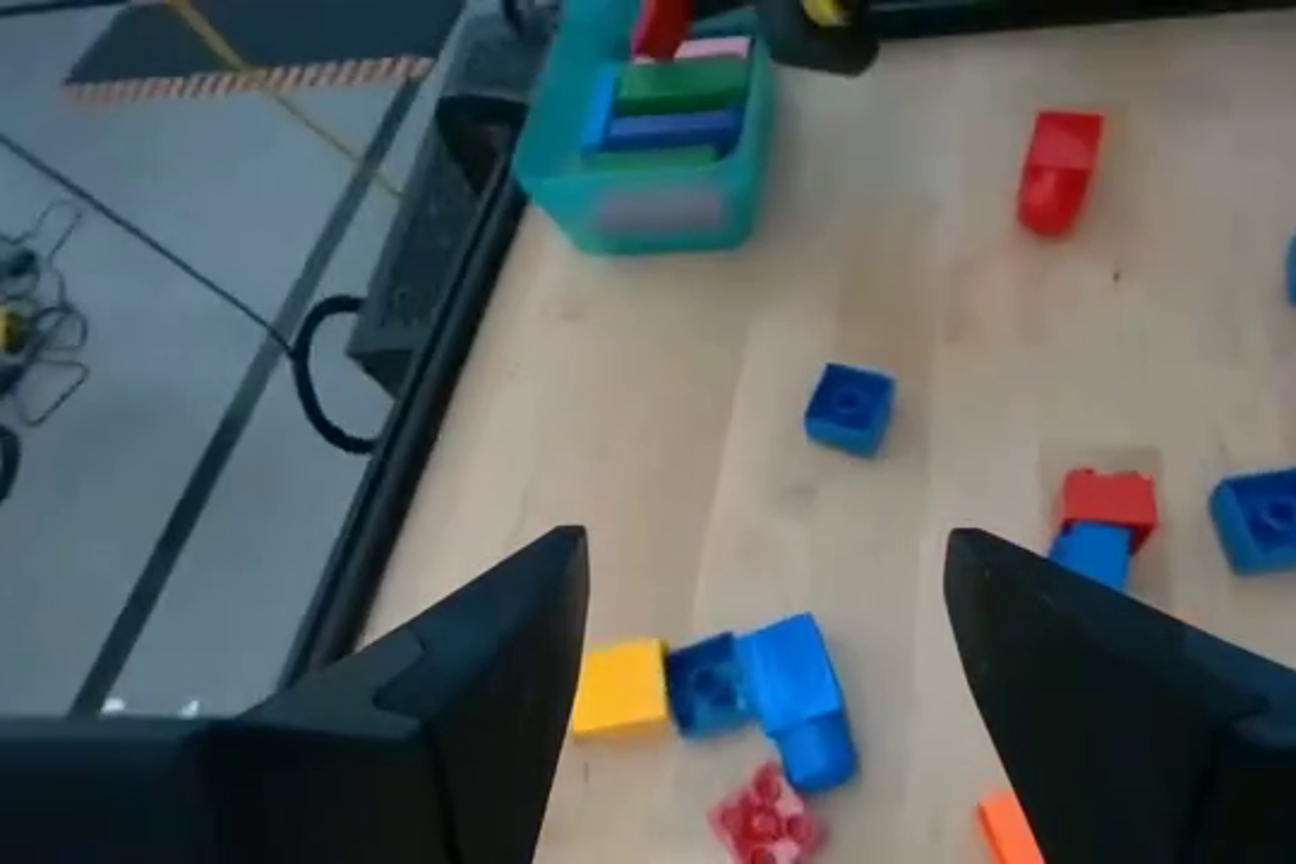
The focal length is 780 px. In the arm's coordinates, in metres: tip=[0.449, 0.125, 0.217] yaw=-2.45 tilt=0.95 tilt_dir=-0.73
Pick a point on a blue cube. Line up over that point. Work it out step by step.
Blue cube: pixel (1278, 519)
Where the gripper would land: (850, 809)
Error right in the picture ~ 0.168 m
Error up in the picture ~ 0.089 m
Picture right, in the arm's axes = (cos(yaw), sin(yaw)) = (cos(-2.45), sin(-2.45)) = (-0.770, -0.638)
Picture up, in the arm's axes = (-sin(yaw), cos(yaw)) = (0.638, -0.770)
Move = error right * picture right + error up * picture up = 0.168 * (-0.770, -0.638) + 0.089 * (0.638, -0.770) = (-0.073, -0.176) m
Target = tip + move = (0.449, 0.125) + (-0.073, -0.176) = (0.376, -0.051) m
Distance to move = sqrt((-0.073)**2 + (-0.176)**2) = 0.191 m
Lined up before the move (within 0.02 m)? 0.191 >= 0.02, so no
